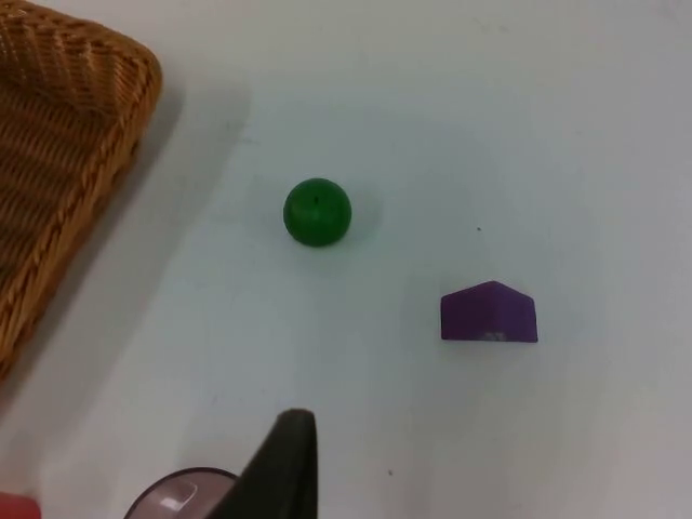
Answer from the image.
1. farther from camera: the translucent cup or the green ball?
A) the green ball
B) the translucent cup
A) the green ball
2. farther from camera: the basket or the purple triangular block?
A) the purple triangular block
B) the basket
B) the basket
3. What gripper opening do I need for the green ball?
A) 2.2 centimetres
B) 4.4 centimetres
B) 4.4 centimetres
4. Tell me how wide the purple triangular block is.
A) 7.4 centimetres
B) 3.6 centimetres
B) 3.6 centimetres
5. Actual length of the purple triangular block, please.
A) 5.9 centimetres
B) 2.8 centimetres
A) 5.9 centimetres
